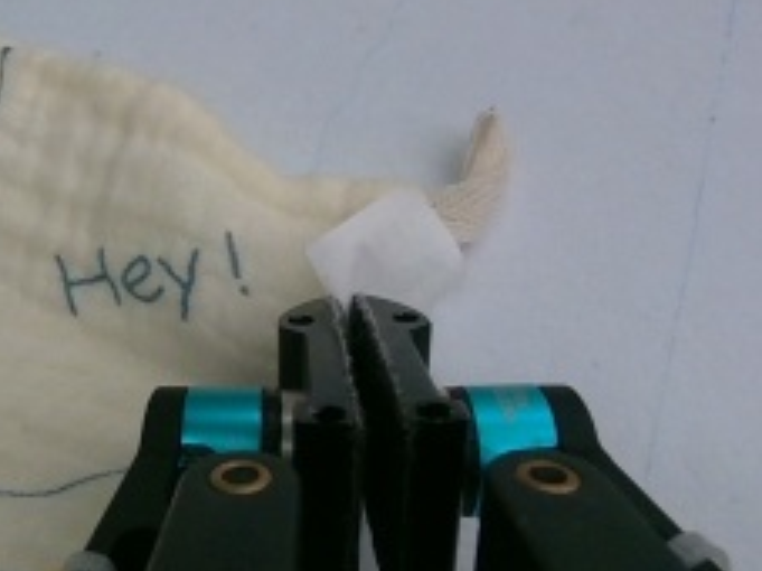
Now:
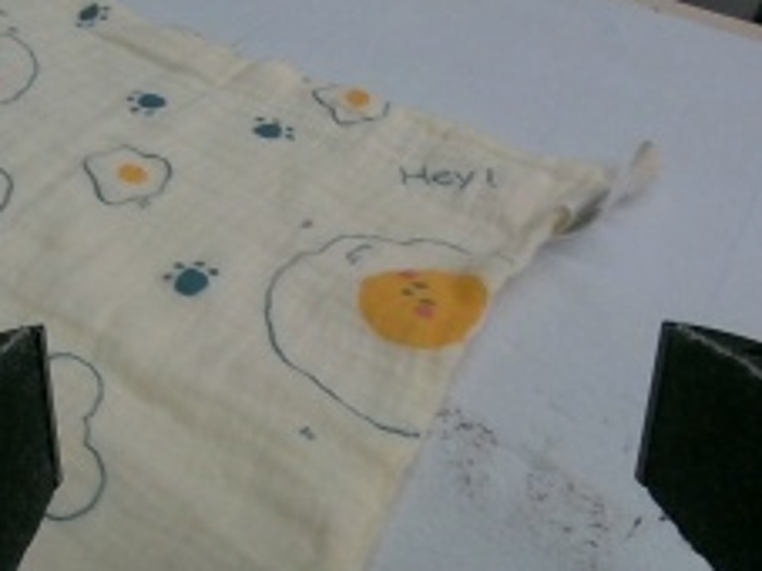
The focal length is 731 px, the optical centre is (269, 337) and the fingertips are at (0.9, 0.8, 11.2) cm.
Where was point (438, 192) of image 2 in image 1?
[141, 324]
